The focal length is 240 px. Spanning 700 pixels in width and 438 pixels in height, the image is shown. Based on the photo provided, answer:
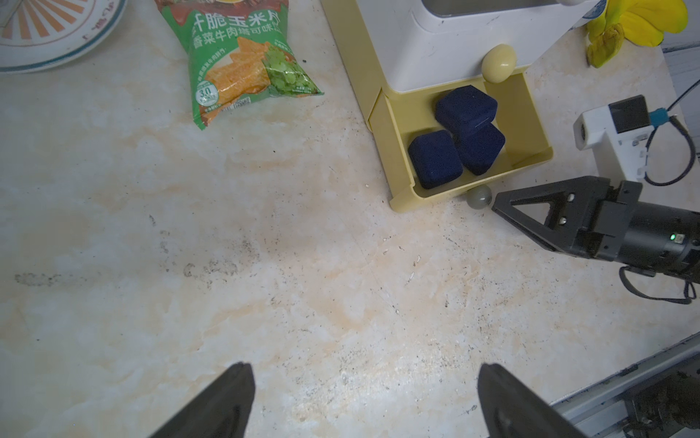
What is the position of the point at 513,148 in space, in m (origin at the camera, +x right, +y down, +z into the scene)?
(0.206, -0.104, 0.324)

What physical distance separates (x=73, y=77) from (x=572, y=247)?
0.493 m

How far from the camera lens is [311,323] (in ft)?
0.842

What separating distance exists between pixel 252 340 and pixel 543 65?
0.563 meters

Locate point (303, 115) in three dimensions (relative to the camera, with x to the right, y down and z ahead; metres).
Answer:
(-0.064, -0.128, 0.286)

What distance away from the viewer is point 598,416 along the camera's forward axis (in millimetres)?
327

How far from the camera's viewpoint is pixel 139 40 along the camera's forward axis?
0.253m

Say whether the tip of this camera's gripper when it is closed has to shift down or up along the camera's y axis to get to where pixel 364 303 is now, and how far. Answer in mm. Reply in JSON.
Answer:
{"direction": "down", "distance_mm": 25}

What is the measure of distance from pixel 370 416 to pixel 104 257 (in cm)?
29.3

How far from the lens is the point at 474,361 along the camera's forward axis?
294 millimetres

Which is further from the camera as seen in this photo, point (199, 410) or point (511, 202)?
point (511, 202)

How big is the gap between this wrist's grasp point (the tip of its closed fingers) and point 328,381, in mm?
186

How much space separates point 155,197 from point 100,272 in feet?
0.248

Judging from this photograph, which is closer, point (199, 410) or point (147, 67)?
point (199, 410)

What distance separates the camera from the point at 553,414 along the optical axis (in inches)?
2.61

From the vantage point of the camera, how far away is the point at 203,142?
255 millimetres

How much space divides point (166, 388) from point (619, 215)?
419mm

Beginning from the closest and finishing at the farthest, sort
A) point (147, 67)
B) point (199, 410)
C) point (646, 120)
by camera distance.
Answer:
point (199, 410) → point (646, 120) → point (147, 67)

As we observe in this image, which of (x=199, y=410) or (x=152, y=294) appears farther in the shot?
(x=152, y=294)

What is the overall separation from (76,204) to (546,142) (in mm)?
487

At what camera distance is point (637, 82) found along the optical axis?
17.83 inches

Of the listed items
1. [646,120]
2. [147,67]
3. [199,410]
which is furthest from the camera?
[147,67]

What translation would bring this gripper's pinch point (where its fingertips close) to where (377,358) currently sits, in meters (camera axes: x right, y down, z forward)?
(0.021, 0.079, 0.173)

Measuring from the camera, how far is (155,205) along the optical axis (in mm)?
236

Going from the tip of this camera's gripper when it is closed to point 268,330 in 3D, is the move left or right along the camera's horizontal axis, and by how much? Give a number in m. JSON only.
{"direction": "left", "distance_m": 0.090}

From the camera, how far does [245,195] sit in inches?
10.16

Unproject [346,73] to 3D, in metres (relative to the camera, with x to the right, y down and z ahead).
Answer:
(-0.014, -0.187, 0.308)
